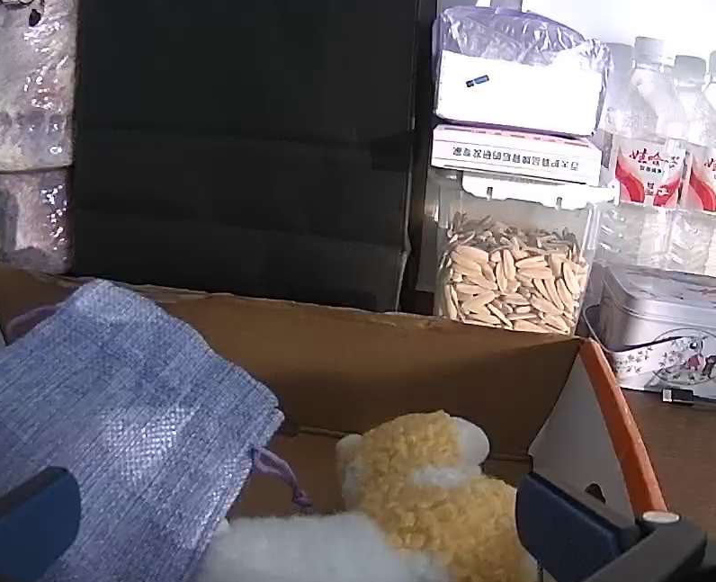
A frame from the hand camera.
further back: the blue pouch at pixel 110,430 or the open box at pixel 606,387: the open box
further back: the surface at 693,229 or the plush toy at pixel 387,531: the surface at 693,229
further back: the surface at 370,206 or the surface at 666,449: the surface at 370,206
further back: the surface at 205,424 or the surface at 199,245: the surface at 199,245
spatial distance the open box at pixel 606,387 to the plush toy at pixel 387,531: 0.115 metres
the surface at 550,97 z-depth: 0.372 metres
the surface at 222,40 distance from lens: 0.427 metres
distance from the surface at 205,424 to the surface at 370,206: 0.244 metres
